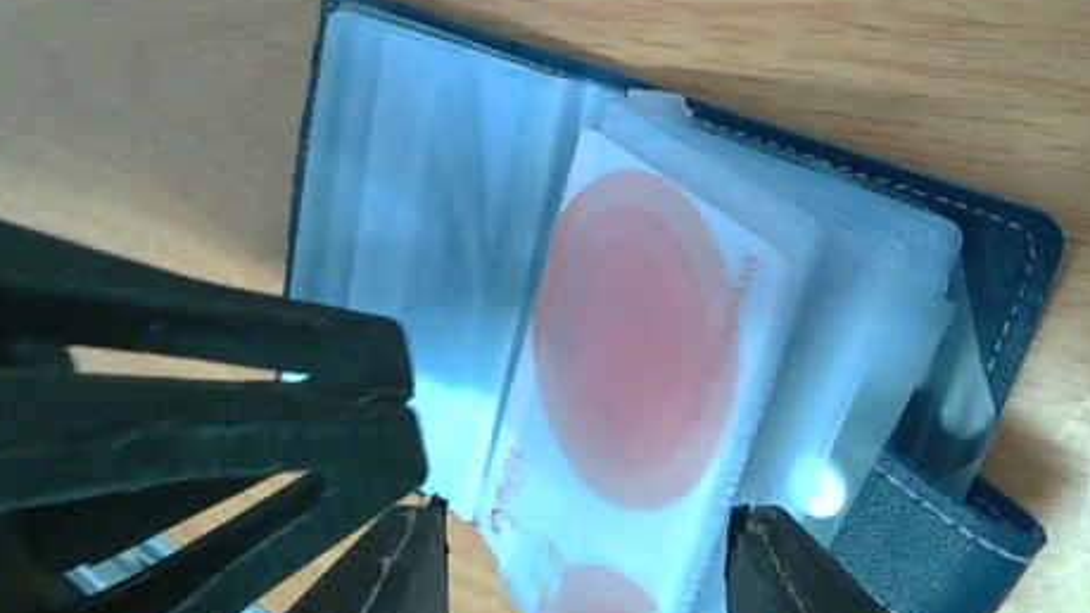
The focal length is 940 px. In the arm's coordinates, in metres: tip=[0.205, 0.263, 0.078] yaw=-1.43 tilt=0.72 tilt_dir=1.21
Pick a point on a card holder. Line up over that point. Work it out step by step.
Card holder: at (932, 538)
Going straight down, the gripper lands at: (782, 433)
Offset right in the image ≈ 0.018 m
Offset up in the image ≈ -0.013 m
Image right, in the arm's axes = (cos(yaw), sin(yaw)) = (cos(-1.43), sin(-1.43)) = (0.140, -0.990)
Image up, in the arm's axes = (-sin(yaw), cos(yaw)) = (0.990, 0.140)
Move = offset right · image right + offset up · image up = 0.018 · (0.140, -0.990) + (-0.013) · (0.990, 0.140) = (-0.010, -0.020) m
Goal = tip + move = (0.205, 0.263) + (-0.010, -0.020) = (0.195, 0.243) m
Length of the move = √((-0.010)² + (-0.020)²) = 0.022 m
Already lined up (within 0.02 m)? 0.022 ≥ 0.02, so no
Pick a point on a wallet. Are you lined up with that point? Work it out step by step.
Wallet: at (440, 124)
Going straight down, the gripper lands at: (782, 433)
Offset right in the image ≈ -0.083 m
Offset up in the image ≈ 0.041 m
Image right, in the arm's axes = (cos(yaw), sin(yaw)) = (cos(-1.43), sin(-1.43)) = (0.140, -0.990)
Image up, in the arm's axes = (-sin(yaw), cos(yaw)) = (0.990, 0.140)
Move = offset right · image right + offset up · image up = -0.083 · (0.140, -0.990) + 0.041 · (0.990, 0.140) = (0.029, 0.088) m
Goal = tip + move = (0.205, 0.263) + (0.029, 0.088) = (0.234, 0.351) m
Length of the move = √(0.029² + 0.088²) = 0.093 m
Lined up (within 0.02 m)? 0.093 ≥ 0.02, so no
